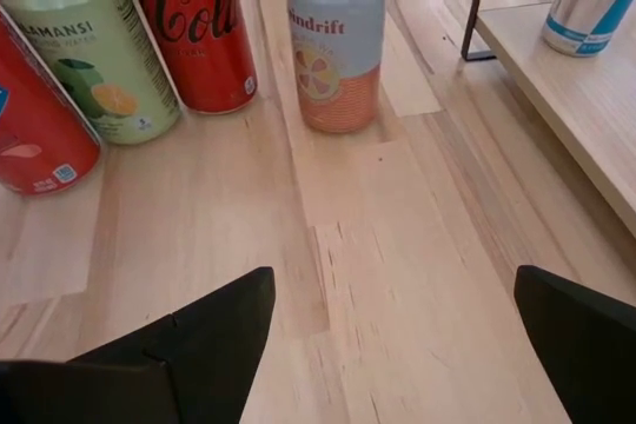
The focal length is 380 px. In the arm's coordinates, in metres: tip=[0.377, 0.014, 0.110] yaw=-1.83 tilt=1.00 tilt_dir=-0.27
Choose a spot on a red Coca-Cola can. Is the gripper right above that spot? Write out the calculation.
Red Coca-Cola can: at (197, 25)
Where the gripper would land: (377, 383)
Gap right in the image ≈ -0.123 m
Gap up in the image ≈ 0.201 m
Image right, in the arm's axes = (cos(yaw), sin(yaw)) = (cos(-1.83), sin(-1.83)) = (-0.256, -0.967)
Image up, in the arm's axes = (-sin(yaw), cos(yaw)) = (0.967, -0.256)
Move = gap right · image right + gap up · image up = -0.123 · (-0.256, -0.967) + 0.201 · (0.967, -0.256) = (0.226, 0.067) m
Goal = tip + move = (0.377, 0.014) + (0.226, 0.067) = (0.603, 0.081) m
Distance to move = √(0.226² + 0.067²) = 0.236 m
Lined up (within 0.02 m)? 0.236 ≥ 0.02, so no
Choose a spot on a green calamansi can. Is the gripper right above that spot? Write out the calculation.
Green calamansi can: at (87, 35)
Where the gripper would land: (377, 383)
Gap right in the image ≈ -0.175 m
Gap up in the image ≈ 0.167 m
Image right, in the arm's axes = (cos(yaw), sin(yaw)) = (cos(-1.83), sin(-1.83)) = (-0.256, -0.967)
Image up, in the arm's axes = (-sin(yaw), cos(yaw)) = (0.967, -0.256)
Move = gap right · image right + gap up · image up = -0.175 · (-0.256, -0.967) + 0.167 · (0.967, -0.256) = (0.206, 0.126) m
Goal = tip + move = (0.377, 0.014) + (0.206, 0.126) = (0.583, 0.140) m
Distance to move = √(0.206² + 0.126²) = 0.241 m
Lined up (within 0.02 m)? 0.241 ≥ 0.02, so no
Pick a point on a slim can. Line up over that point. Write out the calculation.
Slim can: at (582, 24)
Where the gripper would land: (377, 383)
Gap right in the image ≈ 0.156 m
Gap up in the image ≈ 0.241 m
Image right, in the arm's axes = (cos(yaw), sin(yaw)) = (cos(-1.83), sin(-1.83)) = (-0.256, -0.967)
Image up, in the arm's axes = (-sin(yaw), cos(yaw)) = (0.967, -0.256)
Move = gap right · image right + gap up · image up = 0.156 · (-0.256, -0.967) + 0.241 · (0.967, -0.256) = (0.193, -0.213) m
Goal = tip + move = (0.377, 0.014) + (0.193, -0.213) = (0.570, -0.199) m
Distance to move = √(0.193² + (-0.213)²) = 0.287 m
Lined up to begin with (within 0.02 m)? 0.287 ≥ 0.02, so no
